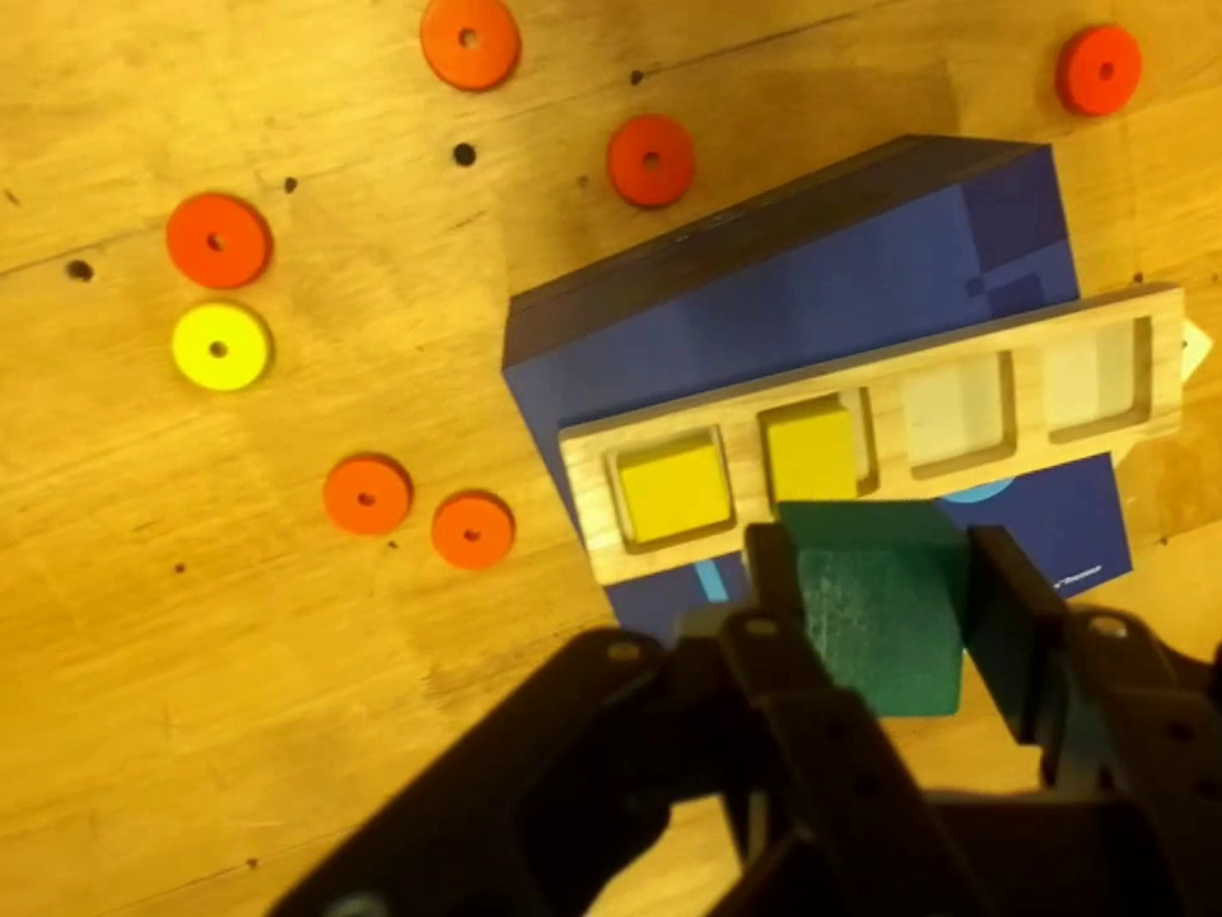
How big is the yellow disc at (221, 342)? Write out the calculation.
Actual size ≈ 3.6 cm
Edges: (221, 302), (221, 390)
Size in pixels = 390 - 302 = 88 px
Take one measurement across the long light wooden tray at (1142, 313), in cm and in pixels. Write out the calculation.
Actual size ≈ 21.3 cm
Edges: (575, 509), (1180, 352)
Size in pixels = √((1180 - 575)² + (509 - 352)²) = 625 px
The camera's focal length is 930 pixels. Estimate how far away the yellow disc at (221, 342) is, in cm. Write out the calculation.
Distance from the camera = focal length · actual size / size in pixels = 930 · 3.6 / 88 = 38.0 cm
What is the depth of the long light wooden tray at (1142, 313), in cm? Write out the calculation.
Distance from the camera = focal length · actual size / size in pixels = 930 · 21.3 / 625 = 31.7 cm
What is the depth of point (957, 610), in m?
0.166
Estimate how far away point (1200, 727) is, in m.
0.098
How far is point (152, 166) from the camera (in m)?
0.363
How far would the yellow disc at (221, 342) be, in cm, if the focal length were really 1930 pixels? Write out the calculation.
Distance from the camera = focal length · actual size / size in pixels = 1930 · 3.6 / 88 = 79.0 cm
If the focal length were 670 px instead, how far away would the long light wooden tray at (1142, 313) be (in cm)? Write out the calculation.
Distance from the camera = focal length · actual size / size in pixels = 670 · 21.3 / 625 = 22.8 cm
